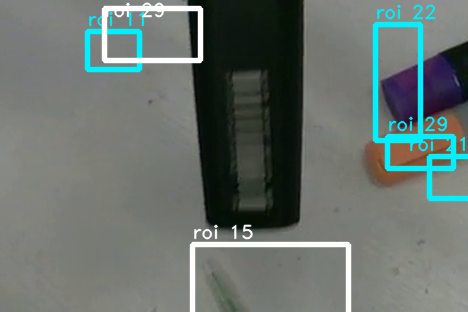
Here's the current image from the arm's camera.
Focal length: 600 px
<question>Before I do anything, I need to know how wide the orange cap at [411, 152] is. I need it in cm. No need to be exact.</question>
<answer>2cm</answer>
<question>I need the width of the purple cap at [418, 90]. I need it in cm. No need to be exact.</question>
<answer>4cm</answer>
